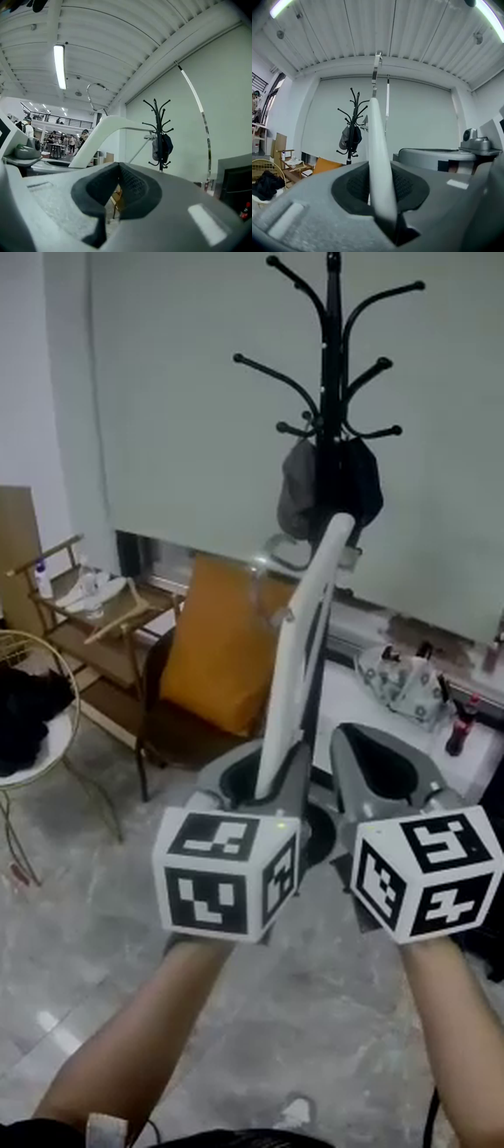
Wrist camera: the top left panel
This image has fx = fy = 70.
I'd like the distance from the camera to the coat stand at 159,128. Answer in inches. 28.6 inches
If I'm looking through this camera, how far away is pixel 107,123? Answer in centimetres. 15.2 centimetres
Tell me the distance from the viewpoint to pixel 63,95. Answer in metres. 2.060 metres
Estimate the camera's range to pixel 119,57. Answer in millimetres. 1243 millimetres
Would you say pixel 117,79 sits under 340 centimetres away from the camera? yep
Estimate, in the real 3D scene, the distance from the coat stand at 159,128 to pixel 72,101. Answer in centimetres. 315.9 centimetres
